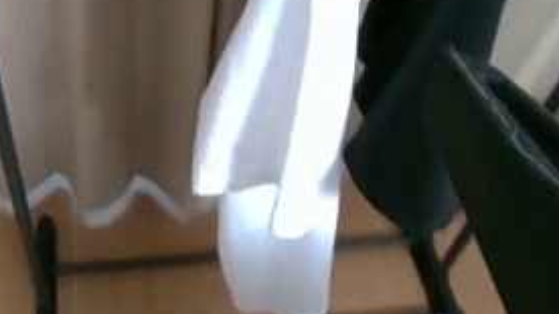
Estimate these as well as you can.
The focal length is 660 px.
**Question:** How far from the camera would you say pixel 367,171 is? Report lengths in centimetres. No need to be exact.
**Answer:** 65 centimetres

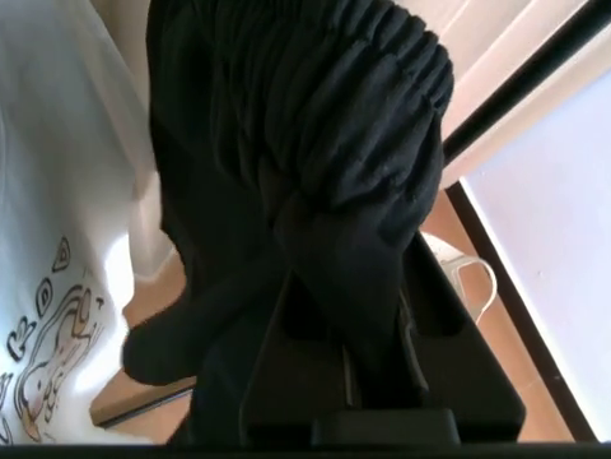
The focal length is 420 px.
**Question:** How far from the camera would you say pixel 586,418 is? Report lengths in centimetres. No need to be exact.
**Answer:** 138 centimetres

